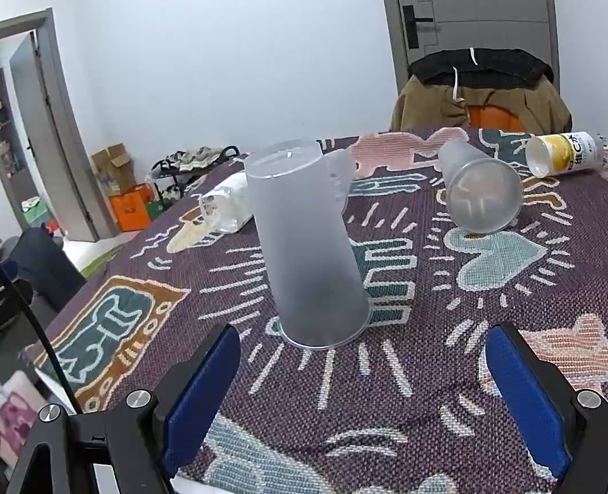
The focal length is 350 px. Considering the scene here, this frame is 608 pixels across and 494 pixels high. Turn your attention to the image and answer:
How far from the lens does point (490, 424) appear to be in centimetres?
17.7

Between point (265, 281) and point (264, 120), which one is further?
point (264, 120)

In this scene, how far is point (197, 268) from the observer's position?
0.43 metres

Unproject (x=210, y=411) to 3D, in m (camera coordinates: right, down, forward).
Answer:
(-0.028, 0.047, 0.091)

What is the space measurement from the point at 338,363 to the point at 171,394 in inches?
7.81

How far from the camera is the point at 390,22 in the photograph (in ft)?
4.81

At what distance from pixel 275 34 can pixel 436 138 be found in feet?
5.10

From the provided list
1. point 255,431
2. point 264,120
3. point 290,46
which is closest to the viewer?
point 255,431

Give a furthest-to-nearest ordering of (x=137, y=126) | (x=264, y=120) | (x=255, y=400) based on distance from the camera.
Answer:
(x=137, y=126), (x=264, y=120), (x=255, y=400)

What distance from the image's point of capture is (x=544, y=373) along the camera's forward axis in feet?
0.23

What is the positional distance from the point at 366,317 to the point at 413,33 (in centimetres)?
169.5

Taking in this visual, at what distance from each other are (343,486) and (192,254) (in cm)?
37.1

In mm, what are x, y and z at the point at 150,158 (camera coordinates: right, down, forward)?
(-1193, -653, 2444)

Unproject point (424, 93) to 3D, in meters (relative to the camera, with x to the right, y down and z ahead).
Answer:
(0.386, -0.509, 1.026)

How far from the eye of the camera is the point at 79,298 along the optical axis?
0.45 metres

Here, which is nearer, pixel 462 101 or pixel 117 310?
pixel 117 310

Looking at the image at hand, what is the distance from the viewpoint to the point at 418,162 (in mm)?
566

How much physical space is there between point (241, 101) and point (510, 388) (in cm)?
215.3

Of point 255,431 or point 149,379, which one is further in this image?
point 149,379

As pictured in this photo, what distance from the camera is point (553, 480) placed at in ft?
0.41

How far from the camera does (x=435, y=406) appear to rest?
203 mm

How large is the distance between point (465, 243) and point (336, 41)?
5.498 ft

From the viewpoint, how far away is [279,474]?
191mm
